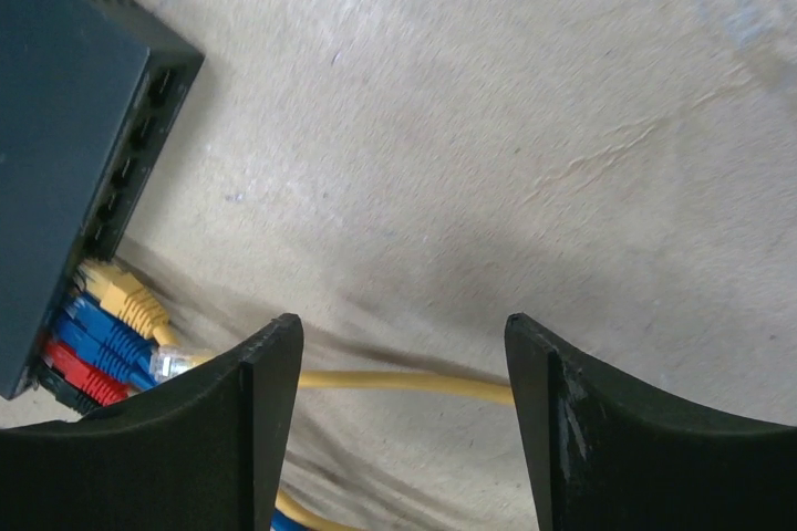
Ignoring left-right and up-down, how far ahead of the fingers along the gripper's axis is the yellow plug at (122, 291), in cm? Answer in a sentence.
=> Looking down the gripper's axis, the fingertips are behind the yellow plug at (122, 291) by 2.7 cm.
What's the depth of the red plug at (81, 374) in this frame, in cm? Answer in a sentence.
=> Seen from the camera, the red plug at (81, 374) lies at a depth of 18.5 cm.
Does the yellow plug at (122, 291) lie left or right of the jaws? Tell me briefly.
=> The yellow plug at (122, 291) lies to the gripper's left.
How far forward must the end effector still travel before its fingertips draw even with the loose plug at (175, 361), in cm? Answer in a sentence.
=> The axial distance from the jaws to the loose plug at (175, 361) is 1.7 cm.
